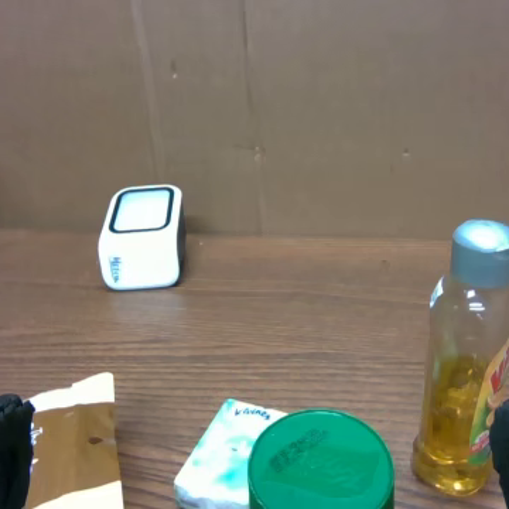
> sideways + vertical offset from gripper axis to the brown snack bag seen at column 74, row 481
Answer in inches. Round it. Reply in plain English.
To center the brown snack bag seen at column 74, row 481 on the tool axis, the gripper moves 4 in left and 5 in down.
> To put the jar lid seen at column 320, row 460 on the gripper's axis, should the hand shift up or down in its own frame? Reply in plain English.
To aim directly at the jar lid seen at column 320, row 460, the end effector must shift, in its own frame, down.
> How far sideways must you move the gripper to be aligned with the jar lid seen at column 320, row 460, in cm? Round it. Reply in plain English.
The off-center distance of the jar lid seen at column 320, row 460 from the gripper centerline is 2 cm right.
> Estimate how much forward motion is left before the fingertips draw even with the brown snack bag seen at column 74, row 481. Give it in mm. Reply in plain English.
For the fingertips to be even with the brown snack bag seen at column 74, row 481, the arm must advance 85 mm.
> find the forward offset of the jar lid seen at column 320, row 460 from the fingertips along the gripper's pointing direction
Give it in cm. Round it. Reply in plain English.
The approach-axis offset between the TCP and the jar lid seen at column 320, row 460 is 8 cm.
